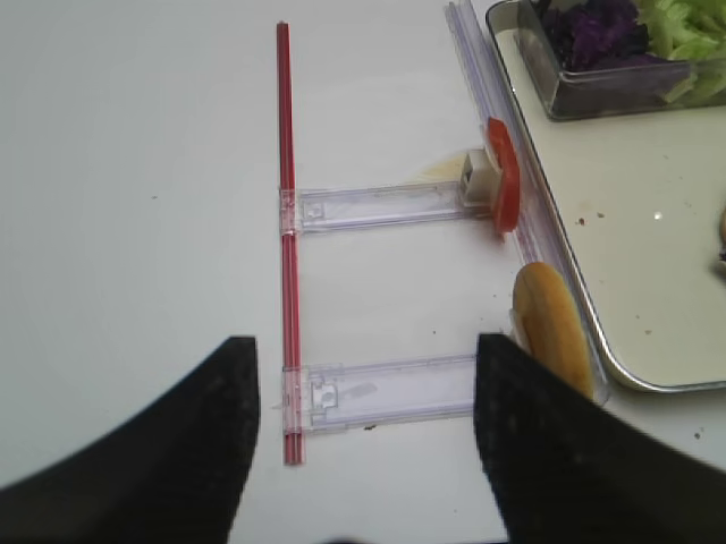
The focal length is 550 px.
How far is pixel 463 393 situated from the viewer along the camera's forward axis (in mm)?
332

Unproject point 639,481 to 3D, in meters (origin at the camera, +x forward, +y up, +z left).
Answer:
(0.064, -0.027, -0.031)

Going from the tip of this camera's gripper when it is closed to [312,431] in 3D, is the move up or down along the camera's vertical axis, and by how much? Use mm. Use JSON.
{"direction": "down", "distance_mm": 79}

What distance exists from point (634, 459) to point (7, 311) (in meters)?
0.402

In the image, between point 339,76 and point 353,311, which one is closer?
point 353,311

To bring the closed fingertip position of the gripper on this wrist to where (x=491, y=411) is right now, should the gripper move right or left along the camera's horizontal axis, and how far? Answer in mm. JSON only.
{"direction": "right", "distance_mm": 23}

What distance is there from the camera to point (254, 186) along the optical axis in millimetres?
423

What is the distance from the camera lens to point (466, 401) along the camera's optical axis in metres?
0.329

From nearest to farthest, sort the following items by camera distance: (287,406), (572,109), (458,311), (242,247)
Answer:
(287,406) < (458,311) < (242,247) < (572,109)

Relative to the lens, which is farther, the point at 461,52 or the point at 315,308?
the point at 461,52

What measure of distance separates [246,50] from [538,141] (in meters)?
0.273

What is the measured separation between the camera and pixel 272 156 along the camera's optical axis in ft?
1.442

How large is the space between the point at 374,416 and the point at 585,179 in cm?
23.8

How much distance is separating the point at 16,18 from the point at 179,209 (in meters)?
0.311

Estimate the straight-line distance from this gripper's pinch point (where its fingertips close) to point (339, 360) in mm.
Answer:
228

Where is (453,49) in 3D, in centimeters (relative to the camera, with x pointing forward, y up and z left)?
(50.8, 17.9, -8.1)

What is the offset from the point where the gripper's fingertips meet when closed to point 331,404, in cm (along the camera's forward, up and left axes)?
(20.9, -6.6, 2.0)

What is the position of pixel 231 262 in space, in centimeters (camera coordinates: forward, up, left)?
(38.6, -1.1, 9.2)

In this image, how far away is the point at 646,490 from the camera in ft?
0.202

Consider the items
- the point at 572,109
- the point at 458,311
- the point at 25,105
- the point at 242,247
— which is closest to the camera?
the point at 458,311

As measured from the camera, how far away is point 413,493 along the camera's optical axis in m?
0.303

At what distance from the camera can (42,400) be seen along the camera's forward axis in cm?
33.5

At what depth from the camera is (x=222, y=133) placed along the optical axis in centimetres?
45.5

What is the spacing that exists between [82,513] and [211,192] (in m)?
0.380

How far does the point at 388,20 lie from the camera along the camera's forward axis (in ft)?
1.747

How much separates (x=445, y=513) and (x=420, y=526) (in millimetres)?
15

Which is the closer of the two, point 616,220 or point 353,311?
point 353,311
